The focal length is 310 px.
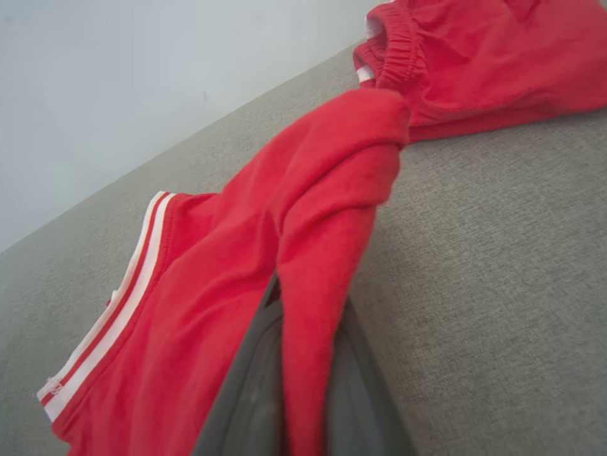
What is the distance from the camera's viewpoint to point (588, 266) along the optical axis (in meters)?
0.118

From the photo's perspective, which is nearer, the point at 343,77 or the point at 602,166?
the point at 602,166

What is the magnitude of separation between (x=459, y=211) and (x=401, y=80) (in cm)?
7.7

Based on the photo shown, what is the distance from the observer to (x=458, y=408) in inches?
4.41

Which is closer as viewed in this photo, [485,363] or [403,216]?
[485,363]

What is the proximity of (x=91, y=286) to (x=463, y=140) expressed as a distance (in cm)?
27.7

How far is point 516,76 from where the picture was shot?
0.496 ft

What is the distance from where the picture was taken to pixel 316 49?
1.727ft

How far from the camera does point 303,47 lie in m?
0.523

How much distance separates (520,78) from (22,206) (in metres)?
0.761

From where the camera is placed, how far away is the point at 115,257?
0.820 ft

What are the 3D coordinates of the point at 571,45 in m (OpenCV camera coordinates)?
(0.133, -0.091, 0.143)

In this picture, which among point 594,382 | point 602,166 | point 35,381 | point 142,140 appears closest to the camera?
point 594,382

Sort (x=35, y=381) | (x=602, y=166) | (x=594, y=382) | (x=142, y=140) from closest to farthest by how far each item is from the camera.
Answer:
(x=594, y=382) < (x=602, y=166) < (x=35, y=381) < (x=142, y=140)

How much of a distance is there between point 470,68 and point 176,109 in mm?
491

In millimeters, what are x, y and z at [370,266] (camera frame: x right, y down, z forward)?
(34, 20, 156)

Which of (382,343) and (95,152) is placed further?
(95,152)

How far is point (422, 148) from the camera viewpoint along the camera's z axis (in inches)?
7.40

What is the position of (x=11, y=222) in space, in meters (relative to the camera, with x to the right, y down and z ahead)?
(-0.555, -0.010, 0.591)

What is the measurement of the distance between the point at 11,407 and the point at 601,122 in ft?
1.257

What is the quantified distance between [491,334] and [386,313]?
0.043 m

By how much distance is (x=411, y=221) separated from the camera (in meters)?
0.161

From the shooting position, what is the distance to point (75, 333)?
212 millimetres
